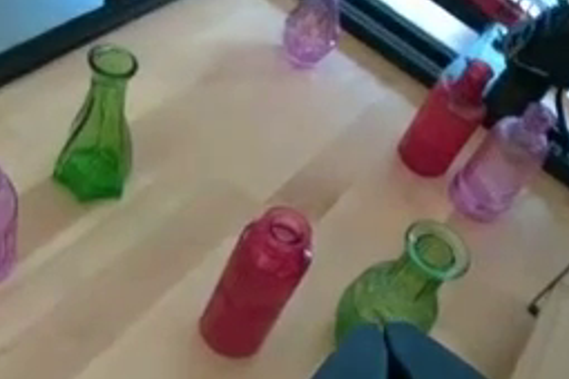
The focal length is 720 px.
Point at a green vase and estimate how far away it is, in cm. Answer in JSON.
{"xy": [389, 295], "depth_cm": 53.7}
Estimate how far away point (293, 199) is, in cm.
67.5
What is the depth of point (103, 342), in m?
0.522
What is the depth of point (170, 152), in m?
0.660
